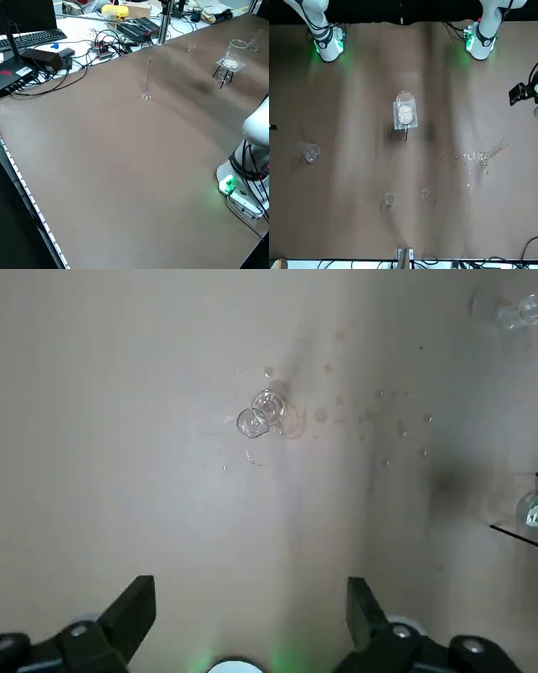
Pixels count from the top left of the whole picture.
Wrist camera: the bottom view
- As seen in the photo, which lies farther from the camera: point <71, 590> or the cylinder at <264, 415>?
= point <71, 590>
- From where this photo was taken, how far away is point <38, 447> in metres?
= 0.598
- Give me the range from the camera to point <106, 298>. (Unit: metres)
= 0.523
